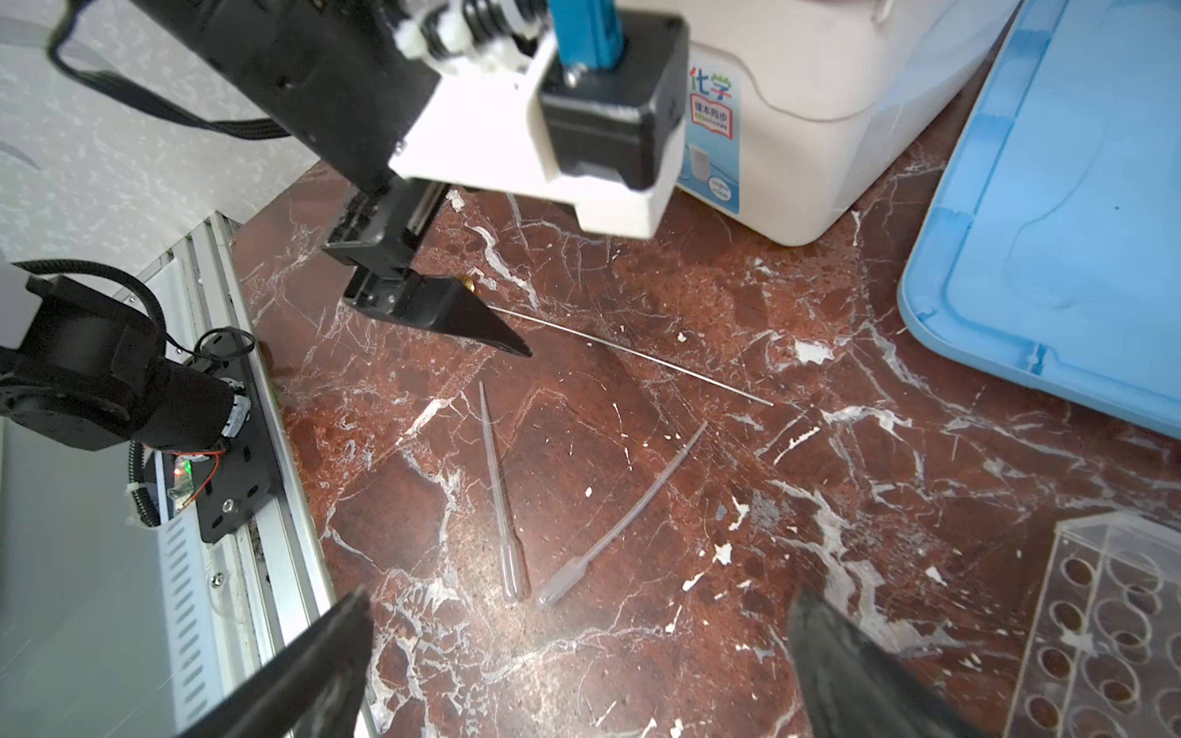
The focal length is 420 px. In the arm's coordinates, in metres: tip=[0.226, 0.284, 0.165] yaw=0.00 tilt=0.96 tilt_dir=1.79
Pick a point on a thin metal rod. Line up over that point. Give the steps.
Thin metal rod: pixel (523, 316)
Going straight down, the gripper lands at: (656, 598)
Offset right in the image ≈ -0.087 m
Offset up in the image ≈ 0.186 m
Image right, in the arm's axes = (cos(yaw), sin(yaw)) = (cos(0.00), sin(0.00)) = (1.000, 0.000)
Image up, in the arm's axes = (-sin(yaw), cos(yaw)) = (0.000, 1.000)
Move = offset right × image right + offset up × image up = -0.087 × (1.000, 0.000) + 0.186 × (0.000, 1.000) = (-0.087, 0.186) m
New position = tip + move = (0.226, 0.284) + (-0.087, 0.186) = (0.139, 0.470) m
Distance to move = √((-0.087)² + 0.186²) = 0.205 m
Lined up before moving (within 0.02 m)? 0.205 ≥ 0.02, so no
